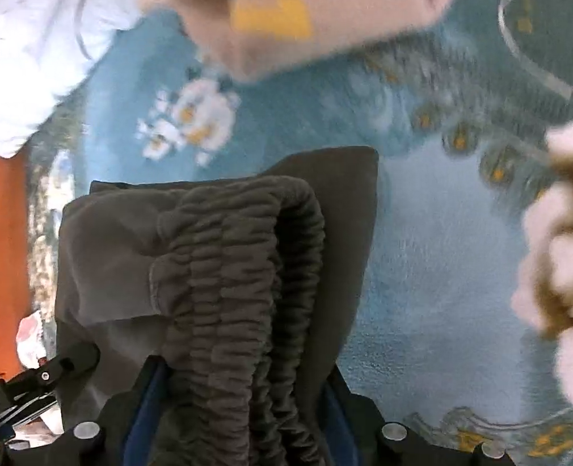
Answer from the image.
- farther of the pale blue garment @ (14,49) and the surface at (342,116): pale blue garment @ (14,49)
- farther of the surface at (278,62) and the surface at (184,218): surface at (278,62)
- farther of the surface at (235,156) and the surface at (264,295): surface at (235,156)
